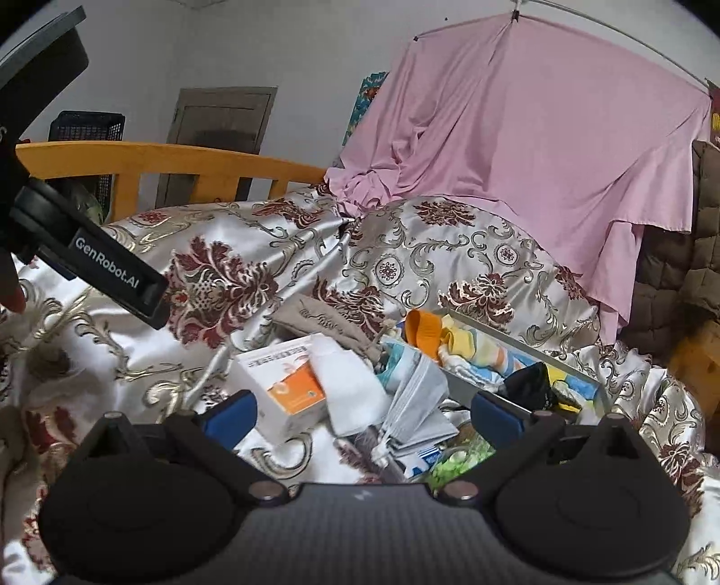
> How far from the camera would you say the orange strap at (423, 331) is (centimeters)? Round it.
48
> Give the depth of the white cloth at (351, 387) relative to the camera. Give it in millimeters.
307
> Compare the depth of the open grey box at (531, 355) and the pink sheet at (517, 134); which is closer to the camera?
open grey box
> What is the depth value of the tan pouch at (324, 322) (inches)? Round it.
17
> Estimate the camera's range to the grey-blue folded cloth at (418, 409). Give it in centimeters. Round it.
29
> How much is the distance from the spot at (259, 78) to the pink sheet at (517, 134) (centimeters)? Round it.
135
